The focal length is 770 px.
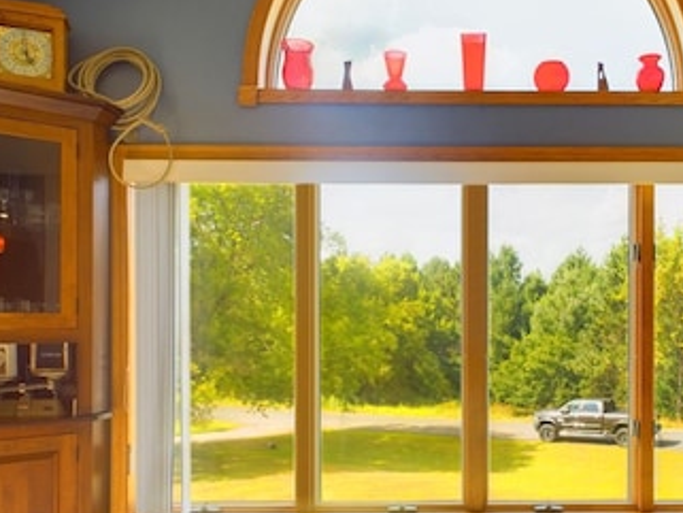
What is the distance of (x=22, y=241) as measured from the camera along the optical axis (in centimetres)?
304

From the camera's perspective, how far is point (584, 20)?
320 centimetres

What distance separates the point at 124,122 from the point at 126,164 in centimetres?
17

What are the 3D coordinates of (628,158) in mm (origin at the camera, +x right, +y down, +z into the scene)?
(1147, -394, 2975)

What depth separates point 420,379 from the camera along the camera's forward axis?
322cm

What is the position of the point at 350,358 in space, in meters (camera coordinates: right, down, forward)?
(0.04, 0.43, 3.27)

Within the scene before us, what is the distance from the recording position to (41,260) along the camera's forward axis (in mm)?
3054

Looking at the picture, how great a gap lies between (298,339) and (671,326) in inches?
61.3

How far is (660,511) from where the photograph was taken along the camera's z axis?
299 centimetres

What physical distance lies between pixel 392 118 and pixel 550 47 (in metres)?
0.74

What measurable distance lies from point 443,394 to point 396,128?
3.66 ft

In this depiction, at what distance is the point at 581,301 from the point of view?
3.12 meters

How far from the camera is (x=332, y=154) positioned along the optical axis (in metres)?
3.16

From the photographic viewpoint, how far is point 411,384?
127 inches

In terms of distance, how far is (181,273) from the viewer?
10.8ft

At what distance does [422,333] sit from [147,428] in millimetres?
1161

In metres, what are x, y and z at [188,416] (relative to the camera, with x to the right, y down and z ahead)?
(-0.61, 0.65, 3.26)

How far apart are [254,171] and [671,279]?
1.76 m
